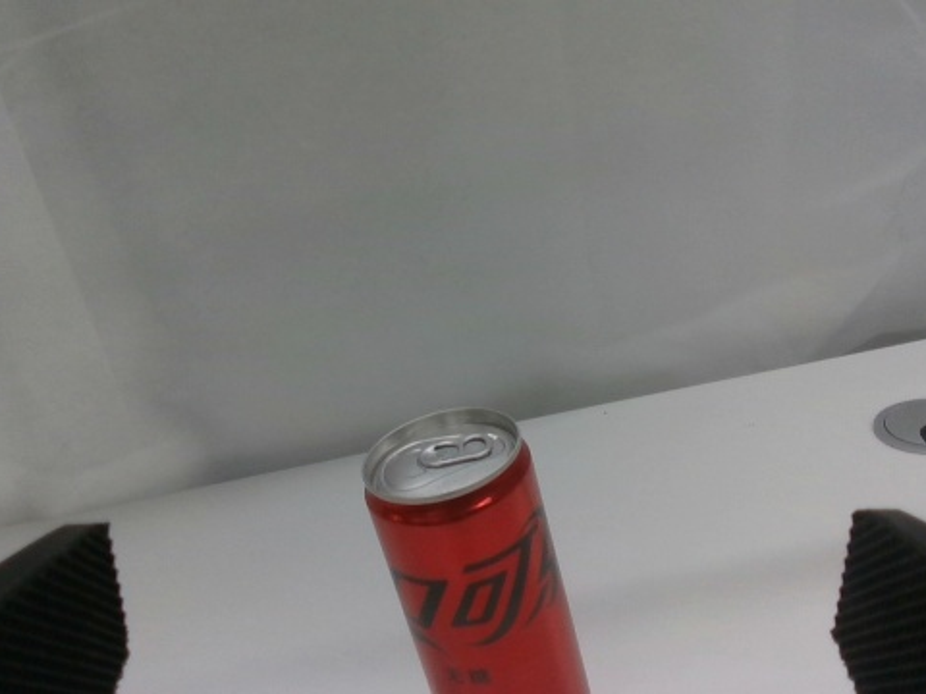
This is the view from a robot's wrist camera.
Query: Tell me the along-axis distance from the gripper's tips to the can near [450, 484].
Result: 132 millimeters
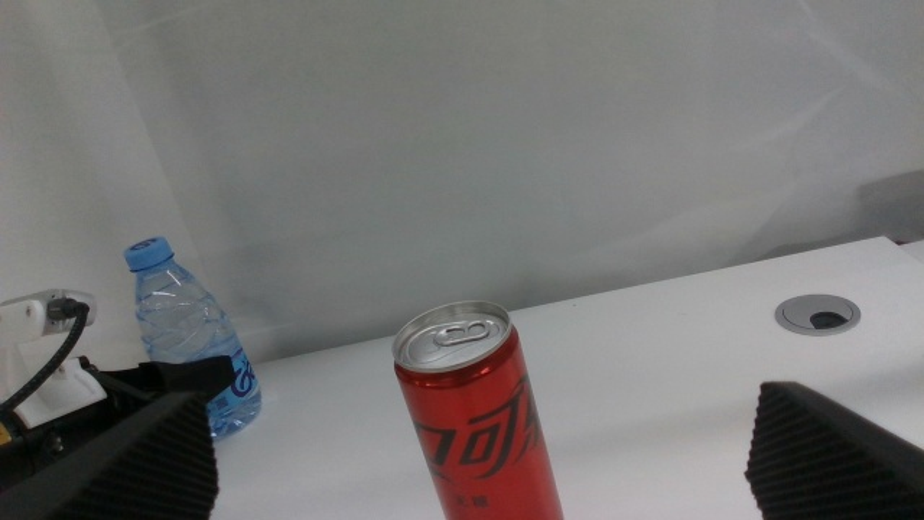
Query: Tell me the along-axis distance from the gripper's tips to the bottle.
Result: 357 millimeters
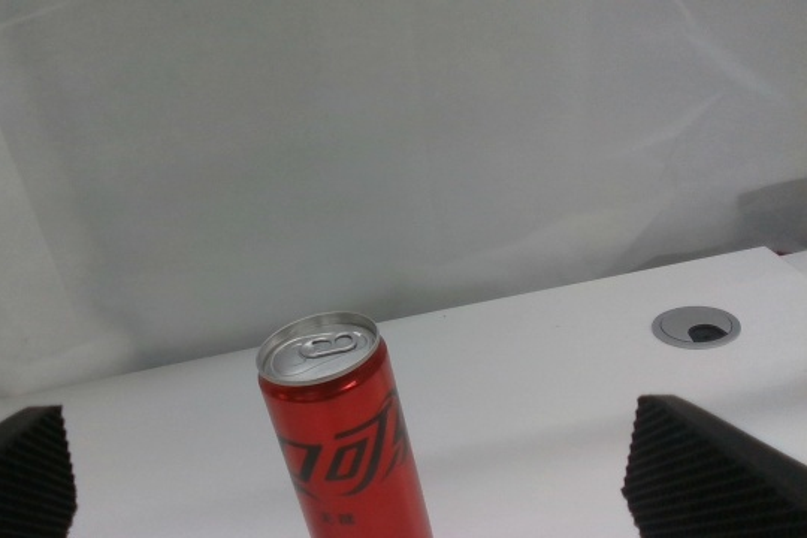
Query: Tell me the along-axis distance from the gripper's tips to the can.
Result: 126 millimeters
